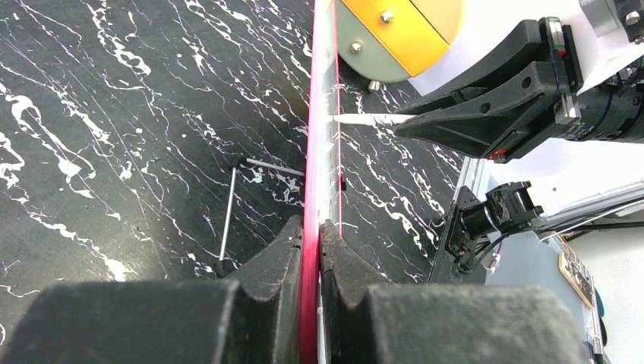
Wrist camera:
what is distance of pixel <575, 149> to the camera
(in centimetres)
75.6 centimetres
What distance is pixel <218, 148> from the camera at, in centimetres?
41.3 centimetres
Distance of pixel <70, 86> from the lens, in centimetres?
34.1 centimetres
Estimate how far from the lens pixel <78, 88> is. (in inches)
13.6 inches
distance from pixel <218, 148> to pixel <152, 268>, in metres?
0.165 metres
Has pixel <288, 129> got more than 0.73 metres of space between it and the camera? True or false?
false
